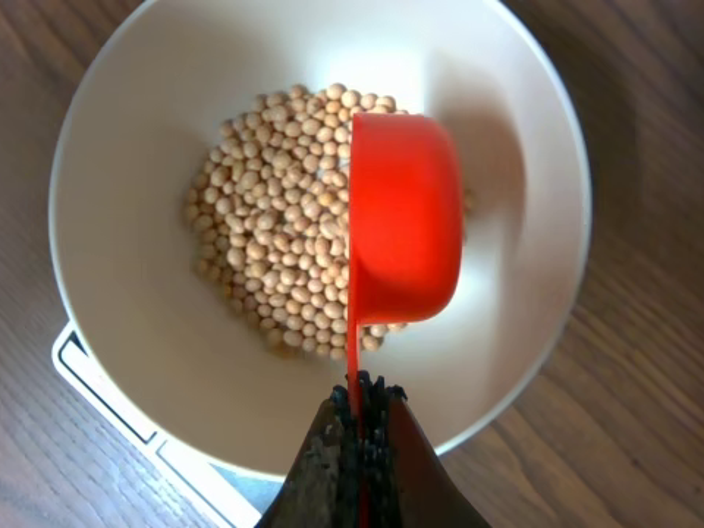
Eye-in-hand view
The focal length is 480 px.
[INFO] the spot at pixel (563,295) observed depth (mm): 137
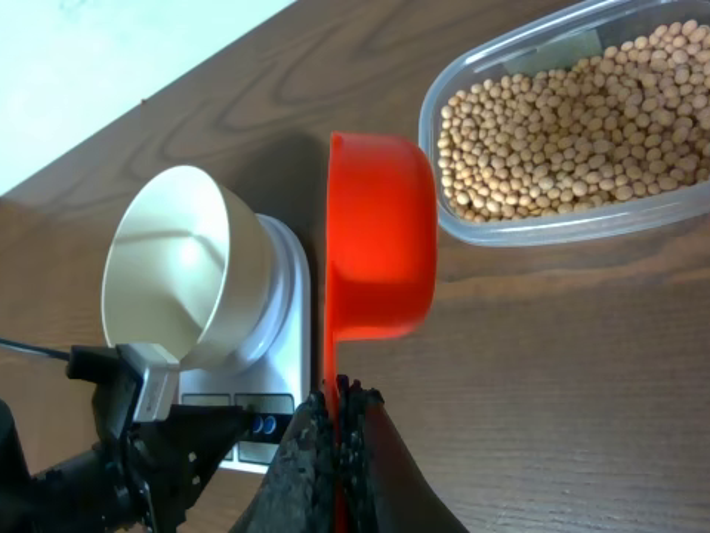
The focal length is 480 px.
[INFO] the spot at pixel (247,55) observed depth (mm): 534
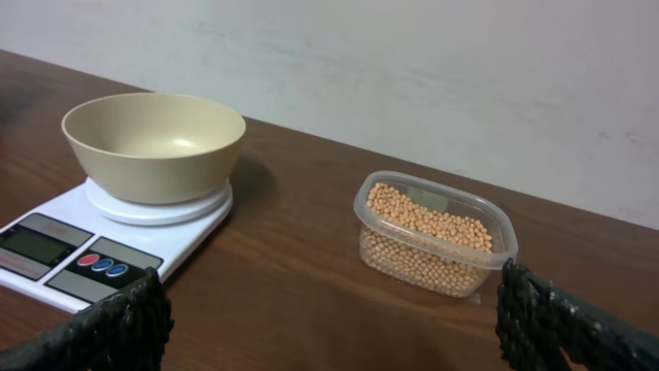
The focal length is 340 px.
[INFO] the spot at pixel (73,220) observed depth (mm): 311
